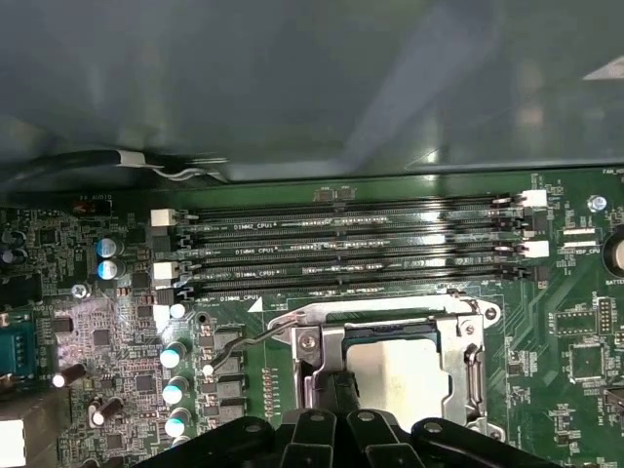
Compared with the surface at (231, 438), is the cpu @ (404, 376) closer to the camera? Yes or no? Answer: No.
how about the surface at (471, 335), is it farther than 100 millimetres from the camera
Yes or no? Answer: Yes.
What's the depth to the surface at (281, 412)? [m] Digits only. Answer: 0.169
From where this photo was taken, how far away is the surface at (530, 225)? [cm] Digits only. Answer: 15.8
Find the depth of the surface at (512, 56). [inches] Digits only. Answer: 2.4
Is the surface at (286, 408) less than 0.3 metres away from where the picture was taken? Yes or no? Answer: Yes.
